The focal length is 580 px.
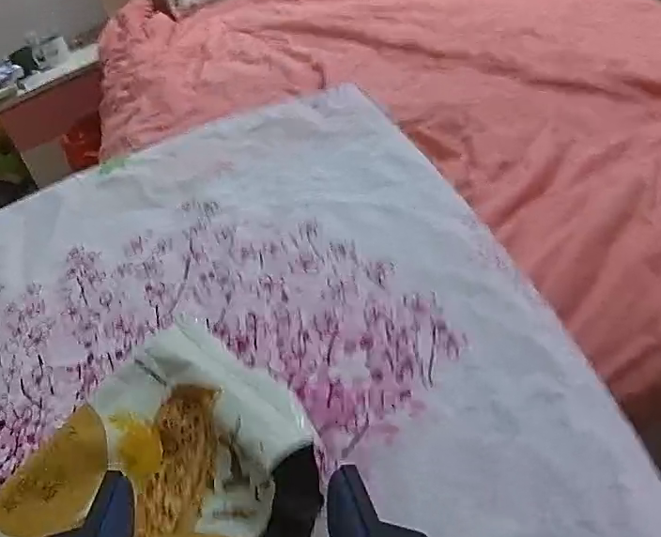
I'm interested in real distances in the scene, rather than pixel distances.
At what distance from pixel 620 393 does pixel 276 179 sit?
14.36 inches

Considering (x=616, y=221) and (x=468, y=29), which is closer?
(x=616, y=221)

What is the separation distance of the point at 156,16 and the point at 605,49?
1.281m

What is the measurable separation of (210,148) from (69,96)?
1617 millimetres

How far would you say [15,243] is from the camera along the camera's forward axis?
302mm

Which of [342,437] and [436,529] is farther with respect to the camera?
[342,437]

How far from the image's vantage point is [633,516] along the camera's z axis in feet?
0.425

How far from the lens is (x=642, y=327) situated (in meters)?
0.483

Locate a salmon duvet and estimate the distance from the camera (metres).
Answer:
[564, 105], 0.827 metres

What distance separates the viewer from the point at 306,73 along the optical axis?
1.069 meters

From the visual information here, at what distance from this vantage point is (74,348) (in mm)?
221

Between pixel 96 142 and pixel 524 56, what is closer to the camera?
pixel 524 56

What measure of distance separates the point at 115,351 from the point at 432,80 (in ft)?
2.847

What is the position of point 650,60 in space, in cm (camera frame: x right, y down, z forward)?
(60.7, -39.8, 91.6)

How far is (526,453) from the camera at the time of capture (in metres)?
0.152

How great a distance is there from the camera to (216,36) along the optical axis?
139.3 centimetres

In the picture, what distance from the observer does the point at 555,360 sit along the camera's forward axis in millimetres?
174

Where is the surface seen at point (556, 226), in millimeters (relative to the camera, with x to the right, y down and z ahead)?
(246, -50, 596)
